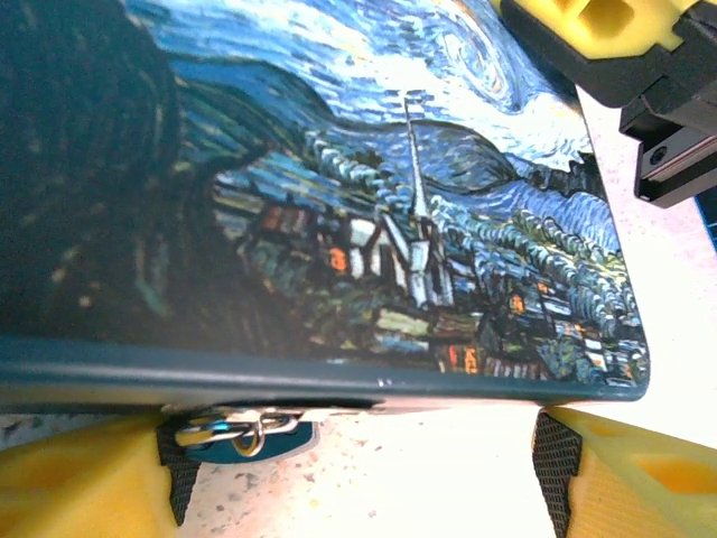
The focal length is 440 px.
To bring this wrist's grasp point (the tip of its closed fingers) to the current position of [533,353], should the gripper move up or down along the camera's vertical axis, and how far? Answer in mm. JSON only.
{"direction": "up", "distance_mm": 21}

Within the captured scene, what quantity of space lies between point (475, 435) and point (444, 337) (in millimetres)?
119

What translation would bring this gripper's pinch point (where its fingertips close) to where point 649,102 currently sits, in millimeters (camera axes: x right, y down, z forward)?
(66, -72, 6)

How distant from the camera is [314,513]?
11.5 cm

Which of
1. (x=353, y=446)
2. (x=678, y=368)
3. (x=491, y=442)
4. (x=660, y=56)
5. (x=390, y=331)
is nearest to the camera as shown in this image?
(x=390, y=331)

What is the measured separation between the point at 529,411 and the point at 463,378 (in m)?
0.148

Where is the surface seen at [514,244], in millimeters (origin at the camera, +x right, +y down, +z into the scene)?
(27, -4, 74)

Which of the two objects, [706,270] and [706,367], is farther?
[706,270]

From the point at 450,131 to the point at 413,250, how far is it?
2.7 cm

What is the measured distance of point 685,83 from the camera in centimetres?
9.1

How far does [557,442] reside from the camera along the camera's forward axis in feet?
0.270

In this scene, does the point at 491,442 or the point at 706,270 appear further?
the point at 706,270

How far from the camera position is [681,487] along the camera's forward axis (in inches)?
2.76

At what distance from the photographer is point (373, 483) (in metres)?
0.129

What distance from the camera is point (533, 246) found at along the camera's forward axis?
77 millimetres

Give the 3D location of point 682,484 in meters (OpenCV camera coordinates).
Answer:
(0.052, 0.035, 0.070)

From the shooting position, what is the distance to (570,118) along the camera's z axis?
0.107 meters

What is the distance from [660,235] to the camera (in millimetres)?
395

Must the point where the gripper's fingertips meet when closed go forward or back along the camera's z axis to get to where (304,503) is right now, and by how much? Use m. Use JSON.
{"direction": "forward", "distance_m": 0.022}

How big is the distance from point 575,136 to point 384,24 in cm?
5.8

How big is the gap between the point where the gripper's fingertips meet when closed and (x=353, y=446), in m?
0.041

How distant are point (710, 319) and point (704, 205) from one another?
24.7cm

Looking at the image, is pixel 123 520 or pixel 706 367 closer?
pixel 123 520

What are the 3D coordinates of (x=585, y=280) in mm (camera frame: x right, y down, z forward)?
(44, 2, 84)

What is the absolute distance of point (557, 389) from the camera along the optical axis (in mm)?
71

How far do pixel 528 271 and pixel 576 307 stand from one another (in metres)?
0.014

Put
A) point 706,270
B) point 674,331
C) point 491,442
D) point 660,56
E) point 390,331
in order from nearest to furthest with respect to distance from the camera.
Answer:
1. point 390,331
2. point 660,56
3. point 491,442
4. point 674,331
5. point 706,270
